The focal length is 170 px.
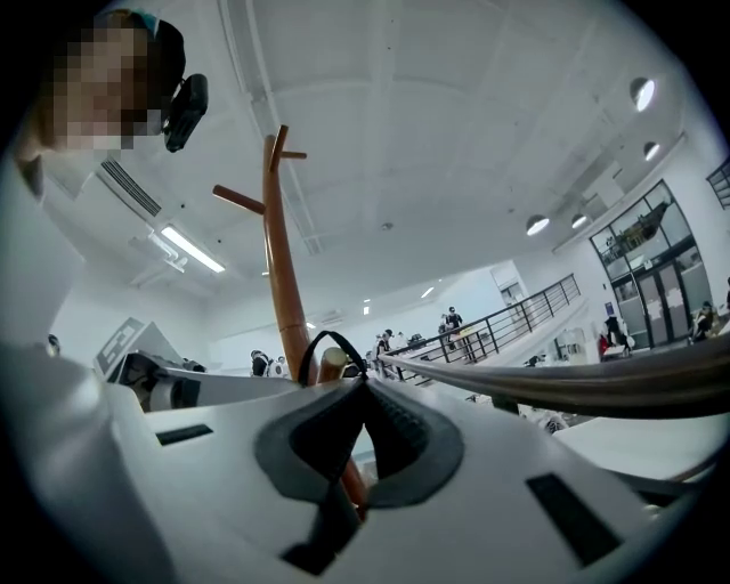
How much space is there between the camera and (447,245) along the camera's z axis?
3.417 metres

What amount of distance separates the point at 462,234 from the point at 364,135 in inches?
110.37

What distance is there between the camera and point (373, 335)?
12.678 ft

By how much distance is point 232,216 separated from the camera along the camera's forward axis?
198.5 centimetres

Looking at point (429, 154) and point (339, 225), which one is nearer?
point (429, 154)

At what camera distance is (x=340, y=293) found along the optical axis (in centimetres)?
348.7

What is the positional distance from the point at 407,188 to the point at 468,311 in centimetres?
319.5

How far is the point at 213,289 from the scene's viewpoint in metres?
3.131

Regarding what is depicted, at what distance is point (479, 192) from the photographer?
2.793m

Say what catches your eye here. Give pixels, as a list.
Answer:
- strap (309, 356)

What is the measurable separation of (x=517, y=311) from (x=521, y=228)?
6.985 ft

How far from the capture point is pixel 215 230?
2049 mm

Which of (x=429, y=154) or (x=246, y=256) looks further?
(x=246, y=256)

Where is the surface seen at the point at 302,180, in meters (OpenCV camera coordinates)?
(-0.870, -1.520, 2.011)

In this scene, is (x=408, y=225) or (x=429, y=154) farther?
(x=408, y=225)

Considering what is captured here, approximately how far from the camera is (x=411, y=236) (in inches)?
134.46

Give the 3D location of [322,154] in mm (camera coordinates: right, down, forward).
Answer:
(-560, -1728, 1773)

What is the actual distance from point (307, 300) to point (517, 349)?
4.302 metres
